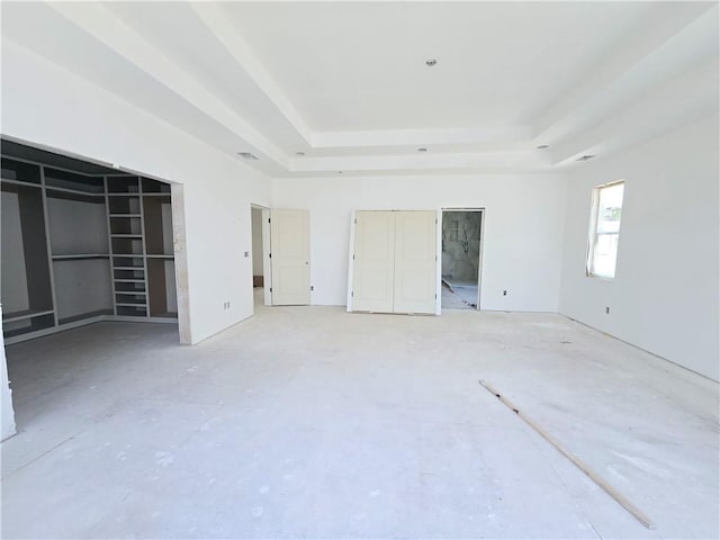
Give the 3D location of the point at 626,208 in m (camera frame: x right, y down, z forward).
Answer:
(3.62, -0.83, 4.10)

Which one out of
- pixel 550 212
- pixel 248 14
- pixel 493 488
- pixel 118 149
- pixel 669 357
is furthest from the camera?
pixel 550 212

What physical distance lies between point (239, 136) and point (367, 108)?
1.60 meters

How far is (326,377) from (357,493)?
1422 mm

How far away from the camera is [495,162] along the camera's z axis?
5.03 meters

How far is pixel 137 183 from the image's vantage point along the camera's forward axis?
488 centimetres

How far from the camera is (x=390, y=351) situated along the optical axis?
3.76 meters

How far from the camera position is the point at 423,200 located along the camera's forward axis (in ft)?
19.2

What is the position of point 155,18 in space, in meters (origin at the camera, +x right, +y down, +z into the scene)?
(-1.32, -1.63, 1.95)

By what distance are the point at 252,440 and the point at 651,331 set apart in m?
4.64

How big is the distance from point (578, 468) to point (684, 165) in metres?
3.59

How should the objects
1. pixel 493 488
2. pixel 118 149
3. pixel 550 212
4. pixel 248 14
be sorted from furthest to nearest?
pixel 550 212 > pixel 118 149 > pixel 248 14 > pixel 493 488

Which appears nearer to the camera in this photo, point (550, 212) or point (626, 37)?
point (626, 37)

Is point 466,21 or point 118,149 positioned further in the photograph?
point 118,149

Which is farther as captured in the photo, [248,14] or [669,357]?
[669,357]

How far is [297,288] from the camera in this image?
6.20 meters

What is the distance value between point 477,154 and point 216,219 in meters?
4.26

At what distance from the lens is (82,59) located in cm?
210

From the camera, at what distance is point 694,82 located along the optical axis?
2502mm

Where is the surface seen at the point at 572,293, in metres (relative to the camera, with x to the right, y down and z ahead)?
(3.72, 0.40, 5.28)

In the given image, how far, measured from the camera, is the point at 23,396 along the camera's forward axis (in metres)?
2.54

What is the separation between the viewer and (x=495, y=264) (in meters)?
5.79

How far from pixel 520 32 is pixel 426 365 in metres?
3.09
